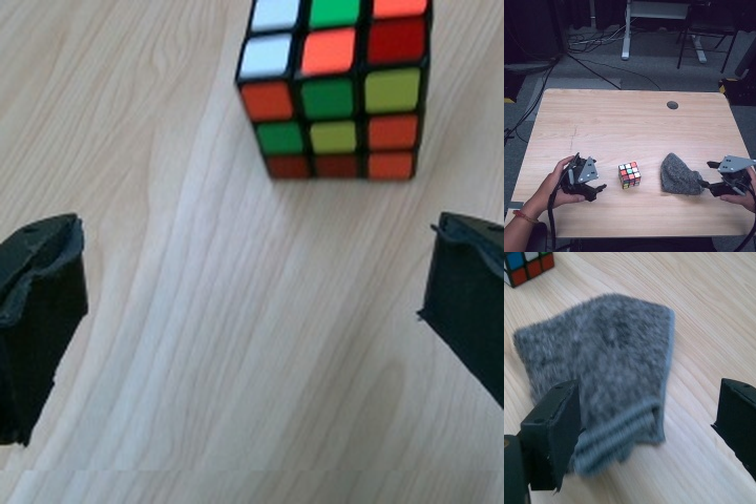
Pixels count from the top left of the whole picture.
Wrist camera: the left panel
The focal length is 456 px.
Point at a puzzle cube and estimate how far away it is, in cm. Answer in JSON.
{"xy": [335, 85], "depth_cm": 13.7}
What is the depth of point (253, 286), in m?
0.169
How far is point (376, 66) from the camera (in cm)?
13.0
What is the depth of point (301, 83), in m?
0.138
